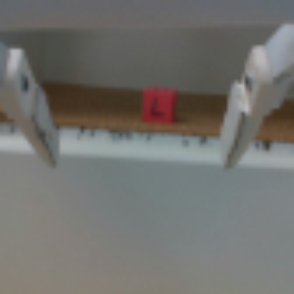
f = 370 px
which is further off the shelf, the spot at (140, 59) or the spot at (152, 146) The spot at (140, 59).
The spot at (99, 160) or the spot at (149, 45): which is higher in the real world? The spot at (149, 45).
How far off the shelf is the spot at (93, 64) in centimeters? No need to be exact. Approximately 3 centimetres.
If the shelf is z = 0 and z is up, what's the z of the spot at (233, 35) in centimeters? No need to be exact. Approximately 9 centimetres.
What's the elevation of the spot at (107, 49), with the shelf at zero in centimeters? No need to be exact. Approximately 6 centimetres.
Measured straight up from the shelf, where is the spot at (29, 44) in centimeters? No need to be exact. Approximately 6 centimetres.
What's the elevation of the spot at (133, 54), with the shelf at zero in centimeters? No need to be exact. Approximately 5 centimetres.
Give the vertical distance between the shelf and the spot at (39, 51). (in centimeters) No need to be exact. Approximately 5 centimetres.
